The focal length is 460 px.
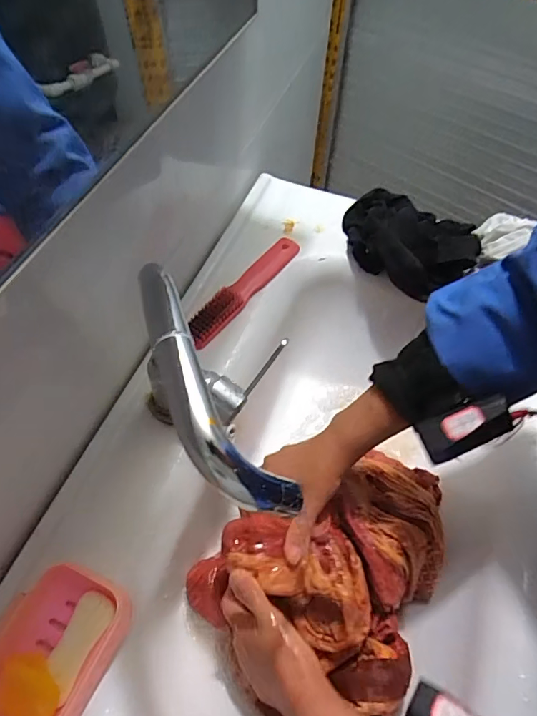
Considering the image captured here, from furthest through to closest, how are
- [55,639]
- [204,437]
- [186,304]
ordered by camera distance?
1. [186,304]
2. [55,639]
3. [204,437]

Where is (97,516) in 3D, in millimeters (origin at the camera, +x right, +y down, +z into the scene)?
(-164, 151, 415)

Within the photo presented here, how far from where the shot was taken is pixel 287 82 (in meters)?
0.88

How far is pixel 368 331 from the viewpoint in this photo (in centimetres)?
63.9

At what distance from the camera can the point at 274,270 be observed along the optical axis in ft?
1.97

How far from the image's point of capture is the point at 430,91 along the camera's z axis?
0.85 m

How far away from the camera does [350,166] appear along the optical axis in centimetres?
102.7

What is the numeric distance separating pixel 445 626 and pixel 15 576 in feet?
1.29

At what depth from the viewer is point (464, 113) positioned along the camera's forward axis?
0.84 m

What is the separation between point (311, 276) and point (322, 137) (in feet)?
1.90

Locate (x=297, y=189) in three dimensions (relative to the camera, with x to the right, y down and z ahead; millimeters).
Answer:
(38, -244, 693)

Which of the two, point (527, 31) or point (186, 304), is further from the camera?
point (527, 31)

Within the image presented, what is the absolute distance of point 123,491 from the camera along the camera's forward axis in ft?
1.42

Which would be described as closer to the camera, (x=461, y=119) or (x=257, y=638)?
(x=257, y=638)

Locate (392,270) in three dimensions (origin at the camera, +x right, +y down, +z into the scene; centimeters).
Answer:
(14.5, -10.2, 56.9)

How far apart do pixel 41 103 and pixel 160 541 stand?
41.2 centimetres

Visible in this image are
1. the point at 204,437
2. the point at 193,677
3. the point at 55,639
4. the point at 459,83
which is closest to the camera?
the point at 204,437

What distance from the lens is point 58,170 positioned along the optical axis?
434 mm

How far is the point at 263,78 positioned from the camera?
815mm

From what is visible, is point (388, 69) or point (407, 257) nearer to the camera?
point (407, 257)

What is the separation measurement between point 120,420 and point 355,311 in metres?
0.34

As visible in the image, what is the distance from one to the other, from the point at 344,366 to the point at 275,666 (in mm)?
390

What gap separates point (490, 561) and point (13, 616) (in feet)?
1.40
